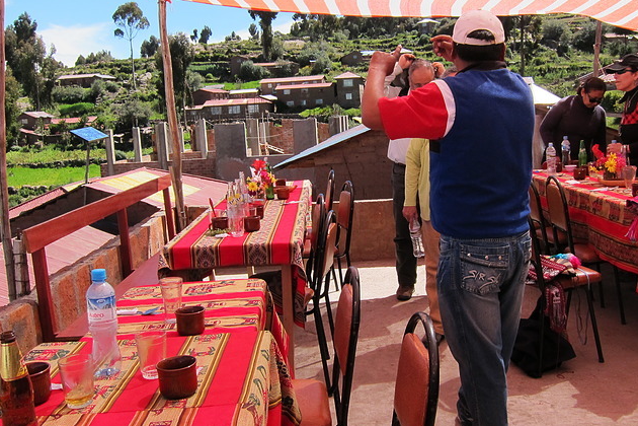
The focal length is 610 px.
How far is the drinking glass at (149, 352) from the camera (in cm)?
179.8
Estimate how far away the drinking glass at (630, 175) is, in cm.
456.6
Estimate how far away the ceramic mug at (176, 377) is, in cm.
162.4
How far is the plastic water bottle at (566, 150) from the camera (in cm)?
578.9
